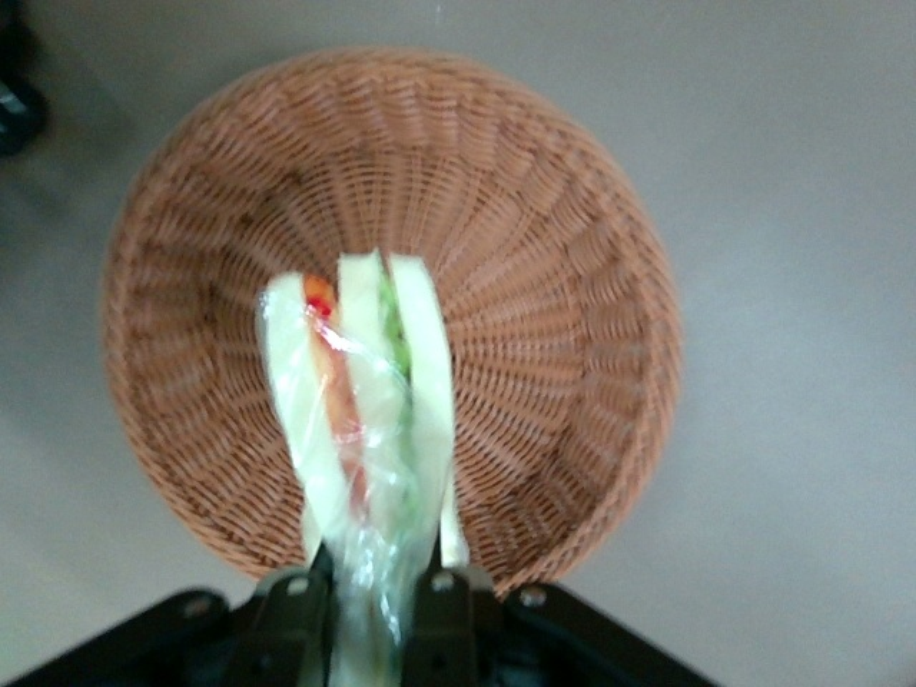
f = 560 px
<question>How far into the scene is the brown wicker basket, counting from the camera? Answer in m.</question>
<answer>0.296 m.</answer>
